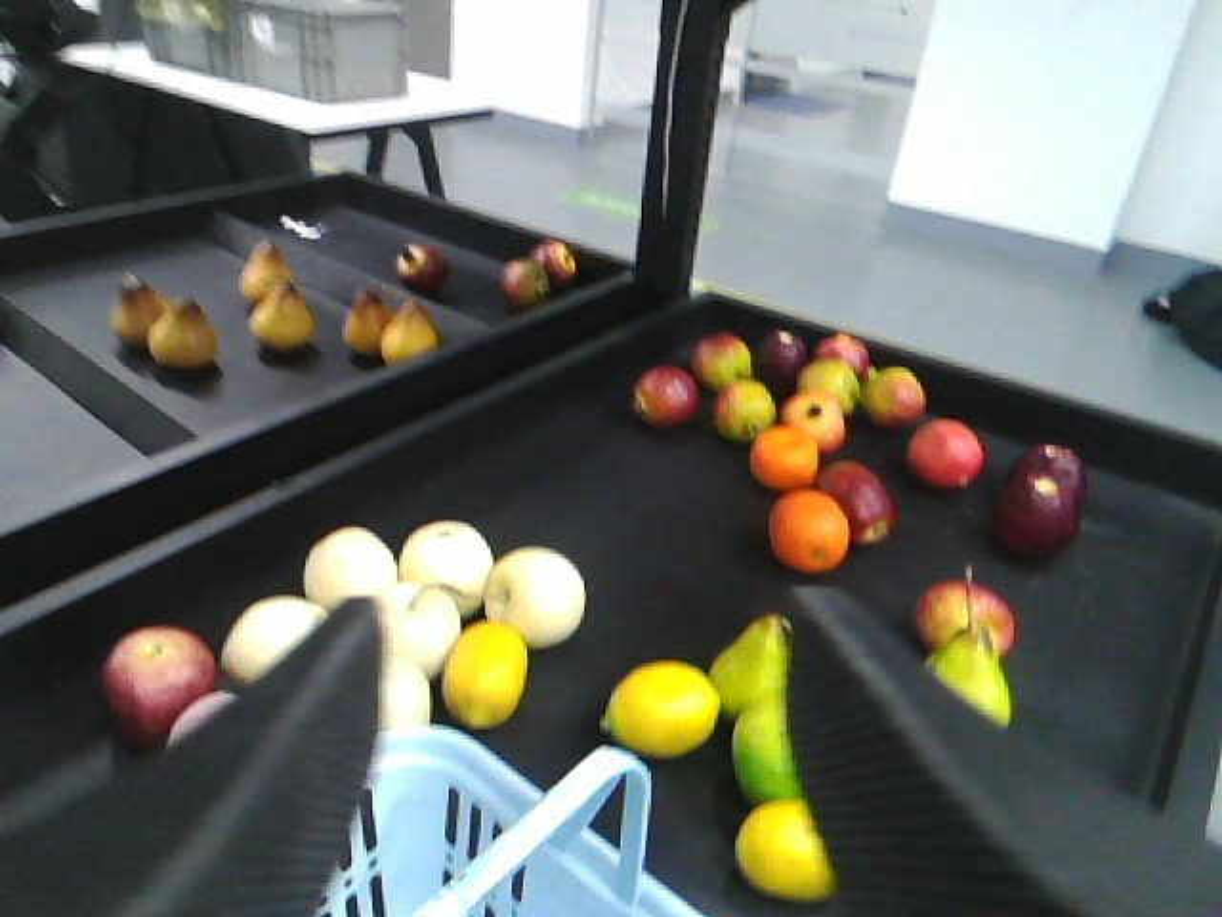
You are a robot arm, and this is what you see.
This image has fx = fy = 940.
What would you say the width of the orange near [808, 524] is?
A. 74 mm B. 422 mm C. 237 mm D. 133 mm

A.

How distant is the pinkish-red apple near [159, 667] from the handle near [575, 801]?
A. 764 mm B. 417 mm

B.

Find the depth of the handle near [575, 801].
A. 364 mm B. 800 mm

A.

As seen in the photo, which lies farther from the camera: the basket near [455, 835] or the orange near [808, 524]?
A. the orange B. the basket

A.

